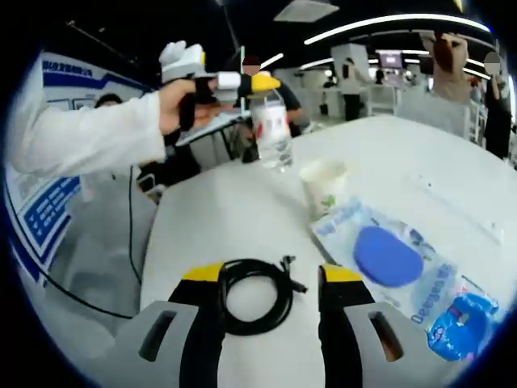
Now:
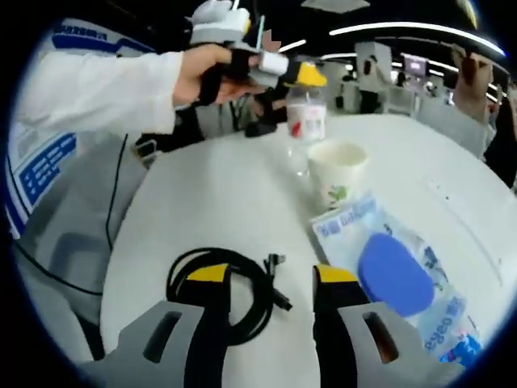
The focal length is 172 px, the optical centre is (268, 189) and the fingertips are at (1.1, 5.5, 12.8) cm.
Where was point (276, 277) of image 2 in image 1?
[291, 272]
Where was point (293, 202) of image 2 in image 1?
[293, 213]
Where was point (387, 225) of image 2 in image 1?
[374, 219]
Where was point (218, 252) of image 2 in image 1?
[246, 262]
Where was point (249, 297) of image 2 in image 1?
[272, 292]
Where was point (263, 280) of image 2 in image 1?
[282, 277]
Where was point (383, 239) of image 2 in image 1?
[371, 230]
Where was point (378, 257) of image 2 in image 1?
[370, 244]
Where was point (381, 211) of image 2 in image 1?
[367, 209]
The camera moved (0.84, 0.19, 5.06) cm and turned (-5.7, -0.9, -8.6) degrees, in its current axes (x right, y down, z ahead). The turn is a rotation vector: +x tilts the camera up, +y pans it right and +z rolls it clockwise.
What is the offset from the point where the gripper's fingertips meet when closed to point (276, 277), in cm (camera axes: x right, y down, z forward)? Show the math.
In image 1: (291, 272)
Lens distortion: too large to triangulate
Depth ≈ 15.7 cm
Right of the camera ≈ 0.9 cm
Down from the camera ≈ 8.9 cm
Offset = (right, down, depth) − fingertips = (0.9, 8.9, 15.7) − (1.1, 5.5, 12.8) = (-0.2, 3.4, 2.9) cm
Between the fingers? no
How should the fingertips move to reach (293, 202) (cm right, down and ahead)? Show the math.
In image 1: (293, 213)
Lens distortion: small
Corrected for the turn = (293, 213) rotated by (5.7, 0.9, 8.6) degrees = (293, 199)
Disparity in y = 199 − 202 = -3 px, too small to triangulate
Depth ≈ 24.4 cm
Right of the camera = (x − centre x) × depth / focal length = (293 − 268) × 24.4 / 172 = 3.5 cm
Down from the camera = (y − centre y) × depth / focal length = (202 − 189) × 24.4 / 172 = 1.8 cm
Offset = (right, down, depth) − fingertips = (3.5, 1.8, 24.4) − (1.1, 5.5, 12.8) = (2.4, -3.7, 11.6) cm
Between the fingers? no
